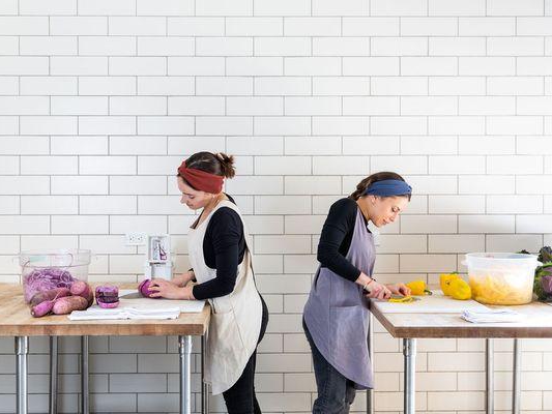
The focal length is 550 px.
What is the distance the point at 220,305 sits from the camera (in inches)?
104

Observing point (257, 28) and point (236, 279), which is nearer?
point (236, 279)

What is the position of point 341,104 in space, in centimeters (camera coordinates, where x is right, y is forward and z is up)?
(41, 347, 65)

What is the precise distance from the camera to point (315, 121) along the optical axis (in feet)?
11.4

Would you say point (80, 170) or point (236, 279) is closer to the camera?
point (236, 279)

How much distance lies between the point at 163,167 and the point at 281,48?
1.05 meters

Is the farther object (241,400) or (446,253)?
(446,253)

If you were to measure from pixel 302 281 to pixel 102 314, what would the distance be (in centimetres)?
150

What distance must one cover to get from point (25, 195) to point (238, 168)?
135cm

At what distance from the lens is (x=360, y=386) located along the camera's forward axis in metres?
2.72

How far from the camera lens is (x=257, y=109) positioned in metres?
3.46

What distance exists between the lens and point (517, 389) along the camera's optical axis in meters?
3.41

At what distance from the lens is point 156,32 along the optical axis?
3.44 metres

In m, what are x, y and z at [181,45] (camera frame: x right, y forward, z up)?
(-0.59, 3.44, 1.01)

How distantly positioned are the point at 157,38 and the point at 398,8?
152cm

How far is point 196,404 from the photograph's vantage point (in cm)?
348

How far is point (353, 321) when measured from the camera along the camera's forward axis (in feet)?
8.89

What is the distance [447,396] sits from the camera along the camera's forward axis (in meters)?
3.51

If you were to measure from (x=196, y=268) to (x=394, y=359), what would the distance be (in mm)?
1541

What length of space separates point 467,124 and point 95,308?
247cm

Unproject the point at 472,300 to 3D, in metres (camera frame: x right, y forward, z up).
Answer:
(0.99, 2.77, -0.47)
